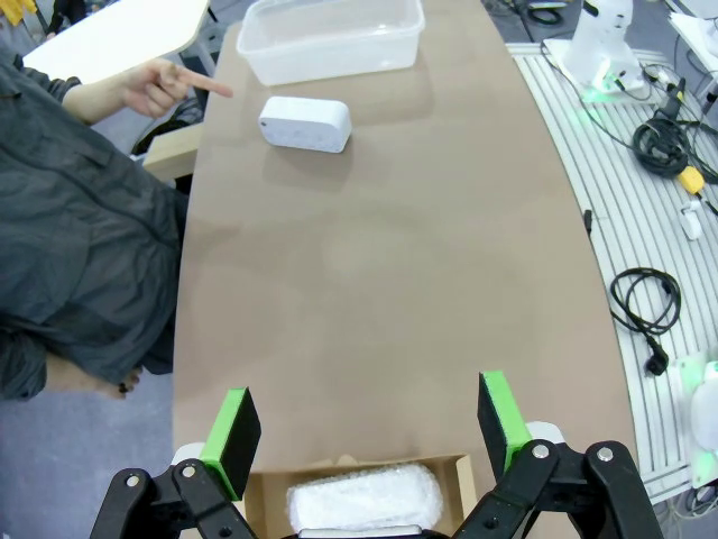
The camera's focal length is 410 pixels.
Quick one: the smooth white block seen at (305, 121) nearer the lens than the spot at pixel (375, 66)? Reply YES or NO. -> YES
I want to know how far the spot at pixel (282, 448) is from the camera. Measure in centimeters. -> approximately 46.3 cm
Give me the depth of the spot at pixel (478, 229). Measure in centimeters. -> approximately 54.5 cm
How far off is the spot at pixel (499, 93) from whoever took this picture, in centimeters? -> approximately 63.9 cm
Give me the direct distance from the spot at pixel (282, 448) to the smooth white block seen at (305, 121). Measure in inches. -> approximately 17.7 in
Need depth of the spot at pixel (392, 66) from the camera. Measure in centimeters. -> approximately 67.1 cm
